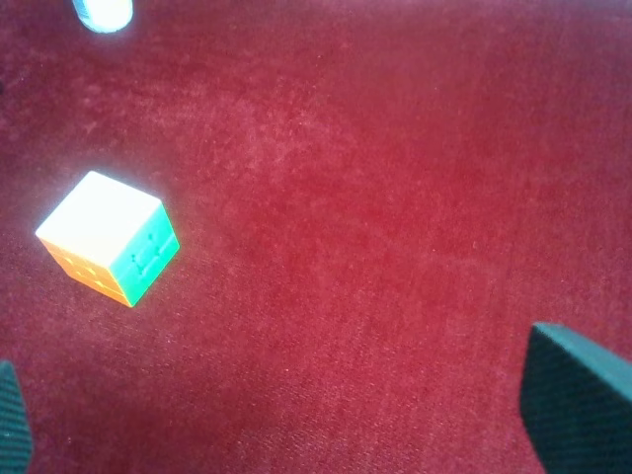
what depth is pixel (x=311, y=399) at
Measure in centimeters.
37.2 cm

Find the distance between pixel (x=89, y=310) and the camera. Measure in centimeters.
40.7 cm

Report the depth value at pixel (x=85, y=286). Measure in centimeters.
41.7 cm

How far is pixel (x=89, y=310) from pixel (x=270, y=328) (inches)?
4.8 in

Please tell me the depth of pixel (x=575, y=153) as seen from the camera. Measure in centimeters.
48.1 cm

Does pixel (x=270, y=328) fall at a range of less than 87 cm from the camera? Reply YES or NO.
YES

